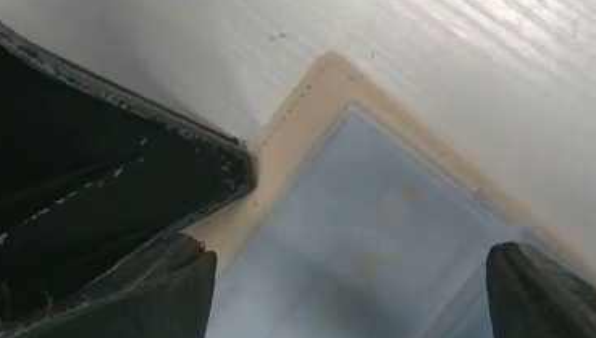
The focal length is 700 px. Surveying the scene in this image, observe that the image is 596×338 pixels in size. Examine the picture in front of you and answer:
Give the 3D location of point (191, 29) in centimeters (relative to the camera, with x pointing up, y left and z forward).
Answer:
(4.1, 3.1, 21.1)

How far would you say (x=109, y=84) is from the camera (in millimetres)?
167

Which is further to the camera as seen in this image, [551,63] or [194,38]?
[194,38]

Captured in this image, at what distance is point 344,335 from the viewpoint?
0.695 feet

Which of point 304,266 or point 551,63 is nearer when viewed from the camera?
point 551,63

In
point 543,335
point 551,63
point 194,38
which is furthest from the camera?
point 194,38

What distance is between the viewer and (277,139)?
0.209 meters

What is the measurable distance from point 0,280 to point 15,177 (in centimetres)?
2.3

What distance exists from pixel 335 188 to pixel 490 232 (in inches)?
1.85

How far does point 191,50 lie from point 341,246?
7.4 cm

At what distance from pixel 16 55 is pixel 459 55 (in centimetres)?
11.3

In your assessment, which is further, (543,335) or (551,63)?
(551,63)

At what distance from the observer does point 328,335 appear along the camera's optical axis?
21.3cm

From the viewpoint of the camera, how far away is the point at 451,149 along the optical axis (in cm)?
19.7

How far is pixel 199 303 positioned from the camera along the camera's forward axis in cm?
14.6

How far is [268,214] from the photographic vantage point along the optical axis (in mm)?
213

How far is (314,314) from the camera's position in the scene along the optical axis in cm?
21.3

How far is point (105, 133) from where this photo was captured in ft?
0.552

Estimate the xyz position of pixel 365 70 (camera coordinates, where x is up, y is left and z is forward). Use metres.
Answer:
(0.028, -0.020, 0.200)

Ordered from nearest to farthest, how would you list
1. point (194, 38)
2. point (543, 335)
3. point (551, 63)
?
point (543, 335) → point (551, 63) → point (194, 38)

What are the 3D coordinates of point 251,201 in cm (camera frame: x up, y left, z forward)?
(-1.0, 1.4, 21.3)

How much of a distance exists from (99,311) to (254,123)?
0.381 feet

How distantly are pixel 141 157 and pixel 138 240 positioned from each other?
22 mm
